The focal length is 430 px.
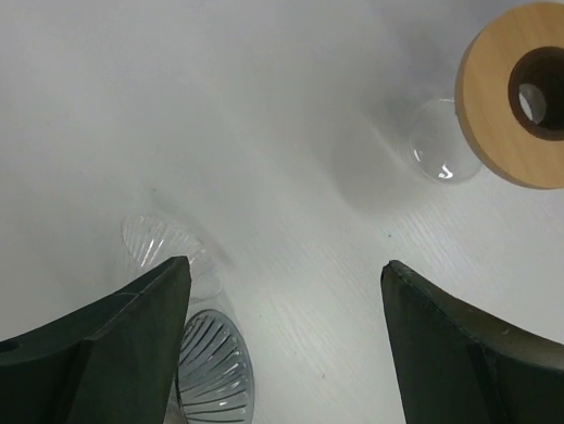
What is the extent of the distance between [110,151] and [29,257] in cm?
11.5

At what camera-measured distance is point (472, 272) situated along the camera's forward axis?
1.337 feet

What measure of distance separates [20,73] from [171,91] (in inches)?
5.22

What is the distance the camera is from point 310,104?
399mm

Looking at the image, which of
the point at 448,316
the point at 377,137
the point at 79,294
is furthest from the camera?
the point at 377,137

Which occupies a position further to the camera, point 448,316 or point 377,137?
point 377,137

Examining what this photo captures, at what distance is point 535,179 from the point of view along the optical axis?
10.38 inches

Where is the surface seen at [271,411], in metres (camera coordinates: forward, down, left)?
(0.380, 0.180, 0.010)

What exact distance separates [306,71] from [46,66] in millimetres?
235

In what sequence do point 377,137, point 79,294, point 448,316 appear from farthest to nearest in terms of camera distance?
point 377,137
point 79,294
point 448,316

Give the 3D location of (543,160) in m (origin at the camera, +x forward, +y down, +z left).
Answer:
(0.265, -0.032, -0.164)

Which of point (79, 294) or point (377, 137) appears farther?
point (377, 137)

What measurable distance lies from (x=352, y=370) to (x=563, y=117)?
0.870 ft

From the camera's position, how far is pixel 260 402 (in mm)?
380

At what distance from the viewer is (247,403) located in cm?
37.8

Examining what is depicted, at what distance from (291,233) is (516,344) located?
316 millimetres

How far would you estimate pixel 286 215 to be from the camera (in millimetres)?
391

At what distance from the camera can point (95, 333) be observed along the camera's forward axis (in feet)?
0.274

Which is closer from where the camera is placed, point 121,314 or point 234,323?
point 121,314

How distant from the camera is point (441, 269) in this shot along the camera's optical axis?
404 mm

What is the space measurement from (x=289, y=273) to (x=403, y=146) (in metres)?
0.163

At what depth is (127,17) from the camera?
15.16 inches

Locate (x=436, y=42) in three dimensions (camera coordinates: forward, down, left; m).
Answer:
(0.415, -0.165, -0.151)
